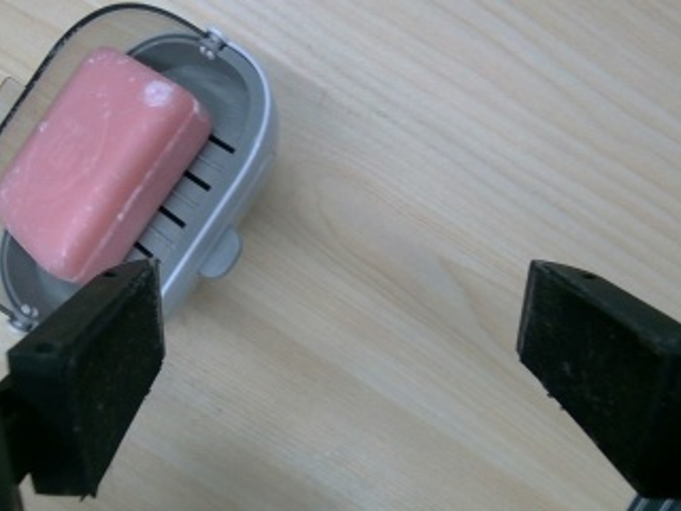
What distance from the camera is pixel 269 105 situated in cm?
15.5

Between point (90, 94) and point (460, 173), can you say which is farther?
point (460, 173)

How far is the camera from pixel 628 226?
23.7 centimetres

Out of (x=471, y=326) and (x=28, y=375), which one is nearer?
(x=28, y=375)

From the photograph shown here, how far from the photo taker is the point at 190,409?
214 millimetres

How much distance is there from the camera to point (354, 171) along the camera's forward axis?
0.22 metres

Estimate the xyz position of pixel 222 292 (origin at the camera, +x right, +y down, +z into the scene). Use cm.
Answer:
(-5.6, 1.8, 21.4)

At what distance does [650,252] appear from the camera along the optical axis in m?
0.24

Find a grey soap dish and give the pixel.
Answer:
(241, 137)

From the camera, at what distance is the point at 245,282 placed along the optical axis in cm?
21.5

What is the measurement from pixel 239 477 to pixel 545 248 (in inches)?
7.26

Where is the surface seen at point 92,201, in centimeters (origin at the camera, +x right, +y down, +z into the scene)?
(-8.3, -1.8, 14.8)

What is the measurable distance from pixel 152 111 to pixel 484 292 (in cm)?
16.7

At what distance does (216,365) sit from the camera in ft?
0.70

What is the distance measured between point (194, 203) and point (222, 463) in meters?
0.13

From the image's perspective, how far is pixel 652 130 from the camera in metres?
0.24

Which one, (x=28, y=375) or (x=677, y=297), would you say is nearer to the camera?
(x=28, y=375)

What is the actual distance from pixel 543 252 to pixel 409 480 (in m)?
0.13
